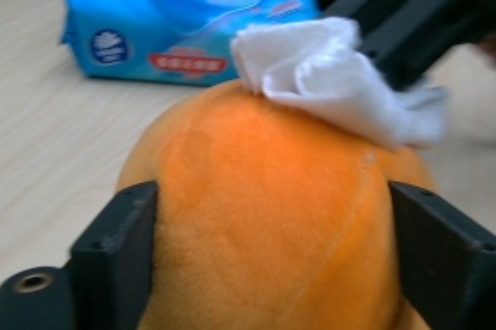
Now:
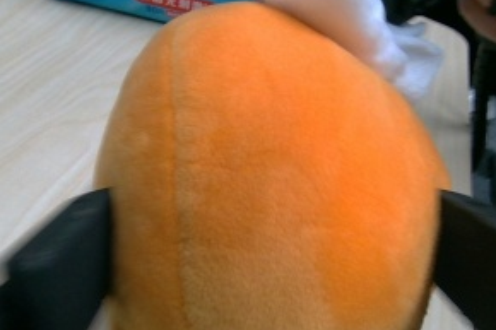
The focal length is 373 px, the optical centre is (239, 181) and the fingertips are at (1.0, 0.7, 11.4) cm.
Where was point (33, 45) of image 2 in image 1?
[68, 121]
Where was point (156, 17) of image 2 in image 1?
[176, 81]
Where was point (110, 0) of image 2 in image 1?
[134, 72]
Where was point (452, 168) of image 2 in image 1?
[492, 190]
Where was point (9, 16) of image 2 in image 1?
[48, 99]
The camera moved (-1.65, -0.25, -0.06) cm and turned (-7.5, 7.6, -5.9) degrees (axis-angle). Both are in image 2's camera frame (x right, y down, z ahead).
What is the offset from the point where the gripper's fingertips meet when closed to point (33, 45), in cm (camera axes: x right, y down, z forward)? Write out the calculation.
In image 1: (68, 121)
Lens distortion: small
Corrected for the turn = (68, 121) rotated by (7.5, -7.6, 5.9) degrees = (7, 41)
Shift in x = 7 - 33 = -26 px
Pixels from centre = 7 - 239 = -232 px
Depth = (focal length * move right - pixels from centre * move ahead) / shift = (373 * (-1.65) - (-232) * (-0.06)) / (-26) = (-615.45 - 13.92) / (-26) = -629.37 / (-26) = 24.2 cm
Right of the camera: about -13.5 cm
Down from the camera: about -9.0 cm
Offset = (right, down, depth) - fingertips = (-13.5, -9.0, 24.2) - (1.0, 0.7, 11.4) = (-14.5, -9.7, 12.8) cm
Between the fingers? no
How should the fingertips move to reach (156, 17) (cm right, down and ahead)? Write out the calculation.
In image 1: (176, 81)
Lens distortion: small
Corrected for the turn = (176, 81) rotated by (7.5, -7.6, 5.9) degrees = (134, 13)
Shift in x = 134 - 156 = -22 px
Pixels from centre = 134 - 239 = -105 px
Depth = (focal length * move right - pixels from centre * move ahead) / shift = (373 * (-1.65) - (-105) * (-0.06)) / (-22) = (-615.45 - 6.3) / (-22) = -621.75 / (-22) = 28.3 cm
Right of the camera = (x - centre x) * depth / focal length = (156 - 239) * 28.3 / 373 = -6.3 cm
Down from the camera = (y - centre y) * depth / focal length = (17 - 181) * 28.3 / 373 = -12.4 cm
Offset = (right, down, depth) - fingertips = (-6.3, -12.4, 28.3) - (1.0, 0.7, 11.4) = (-7.3, -13.1, 16.9) cm
Between the fingers? no
